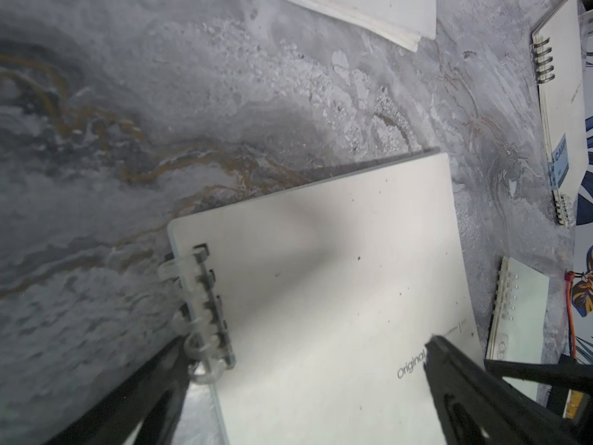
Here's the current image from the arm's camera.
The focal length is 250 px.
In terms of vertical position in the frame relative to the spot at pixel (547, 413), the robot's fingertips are further up.
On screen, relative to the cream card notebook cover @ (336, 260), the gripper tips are lower.
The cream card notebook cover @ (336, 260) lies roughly 5 cm from the fingertips.
